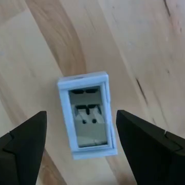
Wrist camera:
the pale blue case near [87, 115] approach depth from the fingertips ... 12 mm.
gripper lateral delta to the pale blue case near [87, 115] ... Right: 2 mm.
